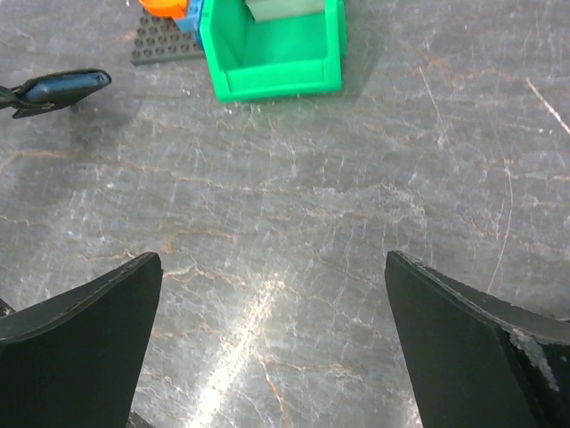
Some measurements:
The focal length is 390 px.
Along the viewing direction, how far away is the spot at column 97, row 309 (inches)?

3.7 in or so.

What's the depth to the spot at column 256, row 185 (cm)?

Looks like 36.4 cm.

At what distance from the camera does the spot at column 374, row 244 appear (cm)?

32.1 cm.

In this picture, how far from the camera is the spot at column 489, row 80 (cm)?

Somewhere near 34.0 cm.

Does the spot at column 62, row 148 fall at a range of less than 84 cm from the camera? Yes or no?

yes

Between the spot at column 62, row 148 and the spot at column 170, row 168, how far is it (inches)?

Estimated: 6.0 in.

